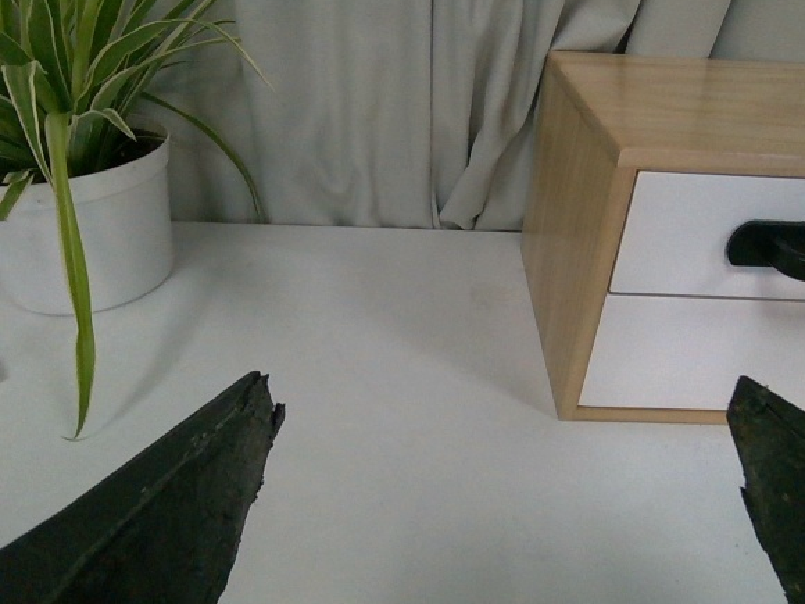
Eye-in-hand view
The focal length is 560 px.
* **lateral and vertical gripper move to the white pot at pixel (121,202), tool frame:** Left: 269 mm and down: 93 mm
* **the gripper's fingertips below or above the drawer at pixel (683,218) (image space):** Below
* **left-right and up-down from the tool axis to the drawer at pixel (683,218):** Right: 124 mm and down: 53 mm
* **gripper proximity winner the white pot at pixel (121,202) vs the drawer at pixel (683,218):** The drawer
